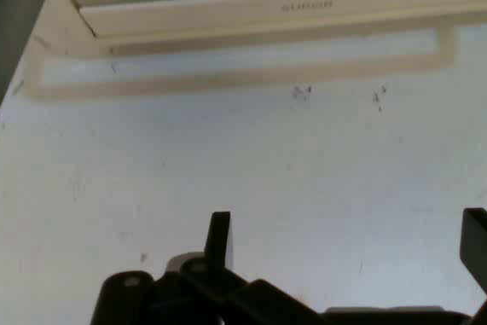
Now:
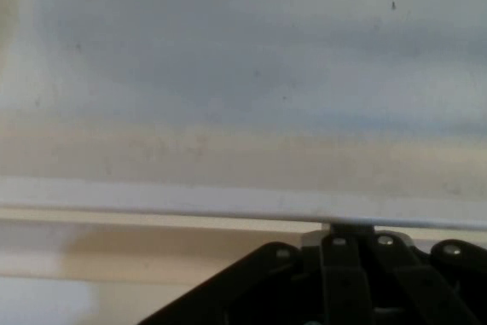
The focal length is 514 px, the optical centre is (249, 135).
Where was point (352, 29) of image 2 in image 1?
[353, 127]
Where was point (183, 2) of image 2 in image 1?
[234, 123]
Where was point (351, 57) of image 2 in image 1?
[355, 147]
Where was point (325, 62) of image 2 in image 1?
[337, 152]
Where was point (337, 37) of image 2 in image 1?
[343, 134]
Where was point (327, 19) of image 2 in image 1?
[335, 122]
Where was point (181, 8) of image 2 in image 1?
[233, 127]
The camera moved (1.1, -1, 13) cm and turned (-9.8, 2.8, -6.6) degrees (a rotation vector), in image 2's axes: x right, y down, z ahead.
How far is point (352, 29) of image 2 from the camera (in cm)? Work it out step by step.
Match in image 1: (353, 127)
Lens distortion: small
Without the rotation = (353, 127) rotated by (9.8, -2.8, 6.6) degrees = (334, 49)
Shift in y = 49 − 29 = 20 px
Pixels from centre = 49 − 135 = -86 px
Depth = (focal length × move down − pixels from centre × move ahead) ÷ shift = (514 × (-1) − (-86) × 13) ÷ 20 = (-514 − (-1118)) ÷ 20 = 604 ÷ 20 = 30.2 cm
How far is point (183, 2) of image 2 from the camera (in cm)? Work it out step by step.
Match in image 1: (234, 123)
Lens distortion: small
Without the rotation = (234, 123) rotated by (9.8, -2.8, 6.6) degrees = (215, 31)
Shift in x = 215 − 183 = 32 px
Pixels from centre = 215 − 249 = -34 px
Depth = (focal length × move right − pixels from centre × move ahead) ÷ shift = (514 × 1.1 − (-34) × 13) ÷ 32 = (565.4 − (-442)) ÷ 32 = 1007.4 ÷ 32 = 31.5 cm
